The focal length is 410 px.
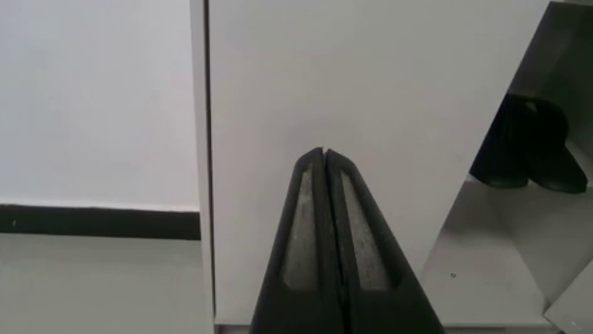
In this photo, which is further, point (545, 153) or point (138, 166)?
point (138, 166)

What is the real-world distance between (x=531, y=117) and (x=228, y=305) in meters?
0.439

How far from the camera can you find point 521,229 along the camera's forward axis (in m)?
0.645

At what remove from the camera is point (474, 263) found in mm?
621

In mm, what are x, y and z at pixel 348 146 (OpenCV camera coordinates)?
(42, -17, 335)

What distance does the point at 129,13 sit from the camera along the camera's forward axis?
52.1 centimetres

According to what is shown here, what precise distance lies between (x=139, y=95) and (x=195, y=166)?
0.460 ft

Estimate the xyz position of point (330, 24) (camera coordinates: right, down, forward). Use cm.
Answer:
(2.2, -9.3, 27.4)

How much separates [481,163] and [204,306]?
0.470 m

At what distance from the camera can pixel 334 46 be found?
0.283 meters

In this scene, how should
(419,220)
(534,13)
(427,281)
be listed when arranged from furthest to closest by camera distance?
1. (427,281)
2. (419,220)
3. (534,13)

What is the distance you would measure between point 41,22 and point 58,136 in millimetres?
172

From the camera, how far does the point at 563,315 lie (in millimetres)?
529

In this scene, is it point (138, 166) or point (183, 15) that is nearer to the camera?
point (183, 15)

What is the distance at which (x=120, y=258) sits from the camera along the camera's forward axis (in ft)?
2.340

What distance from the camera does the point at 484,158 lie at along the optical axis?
0.462 metres

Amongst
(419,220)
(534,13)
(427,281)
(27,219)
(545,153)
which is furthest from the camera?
(27,219)

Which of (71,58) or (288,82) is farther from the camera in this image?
(71,58)

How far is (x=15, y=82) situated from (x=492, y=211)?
766 millimetres

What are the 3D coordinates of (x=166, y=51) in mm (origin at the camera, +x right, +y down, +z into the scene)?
(-173, -154, 552)

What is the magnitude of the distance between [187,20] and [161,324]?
447 millimetres

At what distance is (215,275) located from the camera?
1.374 ft

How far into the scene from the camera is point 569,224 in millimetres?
543
